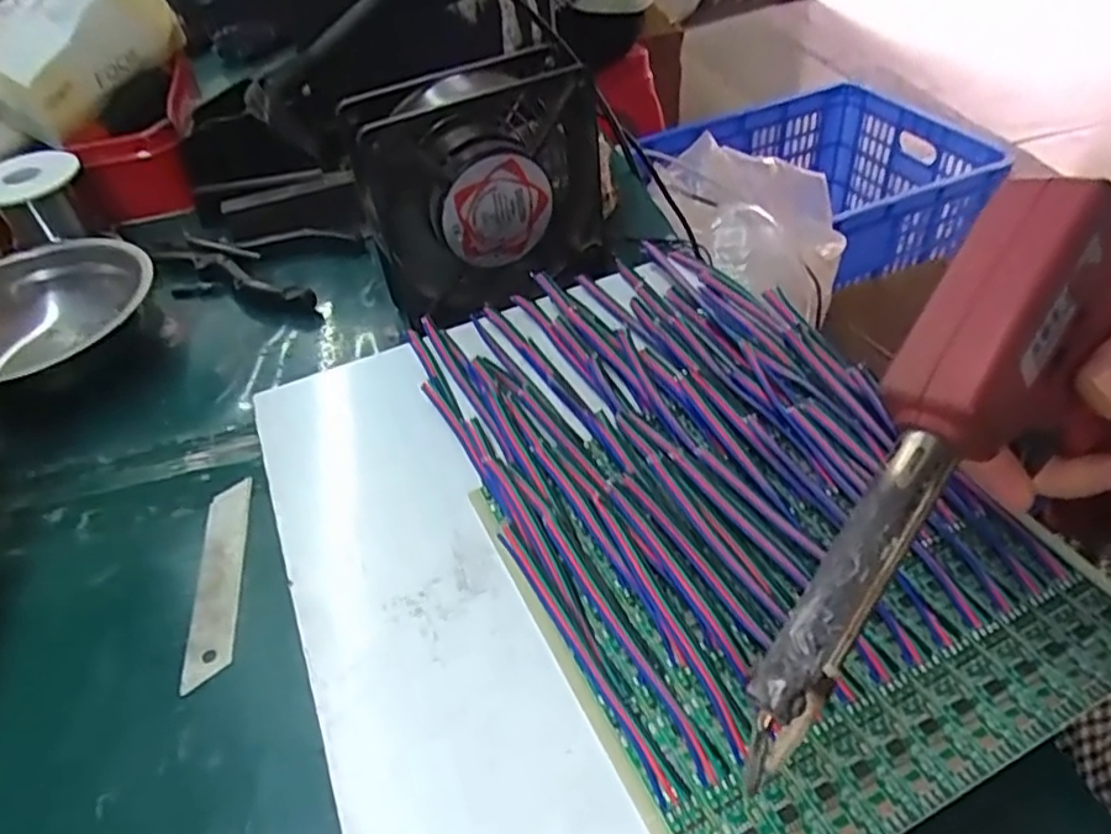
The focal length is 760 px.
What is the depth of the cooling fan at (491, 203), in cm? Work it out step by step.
Opposite edges: (365, 216), (600, 146)
Physical size ≈ 13.0 cm
Size in pixels = √((600 - 365)² + (216 - 146)²) = 245 px
Distance = focal length · physical size / size in pixels = 760 · 13.0 / 245 = 40.3 cm
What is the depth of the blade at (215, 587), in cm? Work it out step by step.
Opposite edges: (236, 483), (204, 683)
Physical size ≈ 8.4 cm
Size in pixels = √((236 - 204)² + (683 - 483)²) = 203 px
Distance = focal length · physical size / size in pixels = 760 · 8.4 / 203 = 31.4 cm
